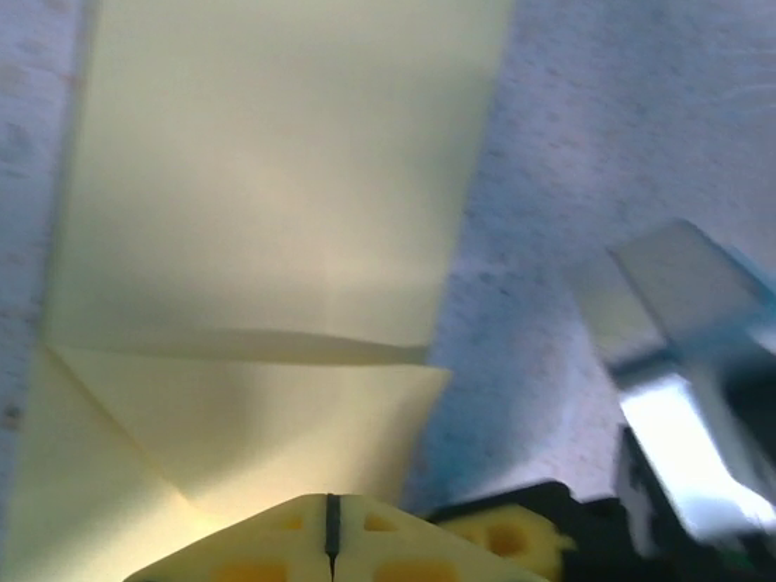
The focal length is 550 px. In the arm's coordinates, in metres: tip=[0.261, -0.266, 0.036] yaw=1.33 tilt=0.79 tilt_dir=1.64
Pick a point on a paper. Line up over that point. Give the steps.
Paper: at (274, 149)
Going straight down, the gripper lands at: (241, 467)
Error right in the picture ≈ 0.009 m
Error up in the picture ≈ 0.063 m
Picture right, in the arm's axes = (cos(yaw), sin(yaw)) = (cos(1.33), sin(1.33)) = (0.238, 0.971)
Picture up, in the arm's axes = (-sin(yaw), cos(yaw)) = (-0.971, 0.238)
Move = error right × picture right + error up × picture up = 0.009 × (0.238, 0.971) + 0.063 × (-0.971, 0.238) = (-0.059, 0.024) m
Goal = tip + move = (0.261, -0.266) + (-0.059, 0.024) = (0.202, -0.242) m
Distance to move = √((-0.059)² + 0.024²) = 0.064 m
Lined up before the move (within 0.02 m)? 0.064 ≥ 0.02, so no
